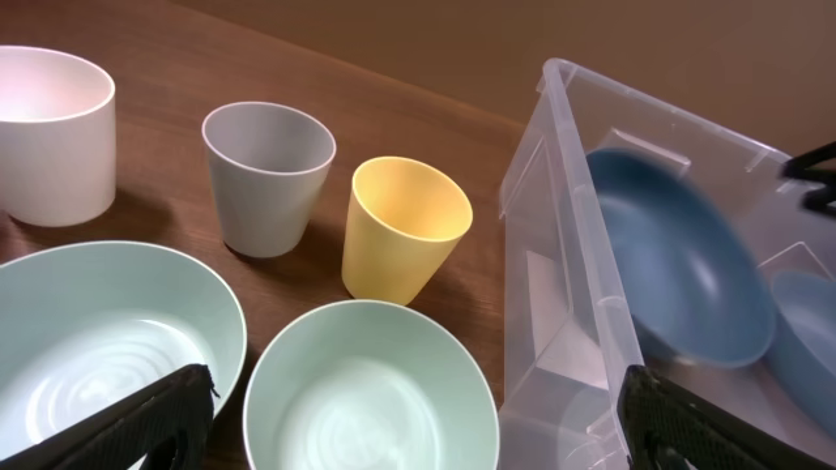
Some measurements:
If you cut out the yellow cup located at x=410, y=213 and the grey cup located at x=271, y=148 and pasted them in a row reversing their left-to-right order, which would be leftmost, the grey cup located at x=271, y=148 or the yellow cup located at x=410, y=213?
(A) the grey cup (B) the yellow cup
Answer: (B)
Which way, right or left, would the grey cup located at x=271, y=148 travel in the picture if someone kicked it straight at the yellow cup located at x=410, y=213?
(A) left (B) right
Answer: (B)
